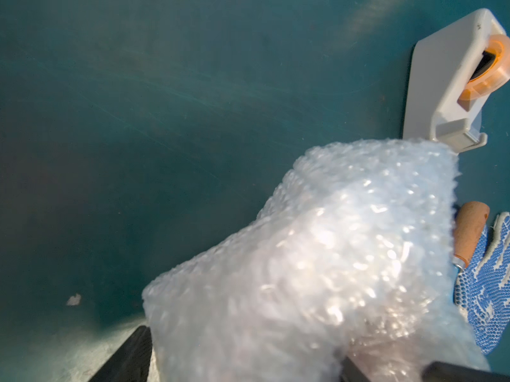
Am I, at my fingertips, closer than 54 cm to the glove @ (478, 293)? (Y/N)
Y
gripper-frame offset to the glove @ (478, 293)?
right: 28.5 cm, down: 11.3 cm, forward: 10.8 cm
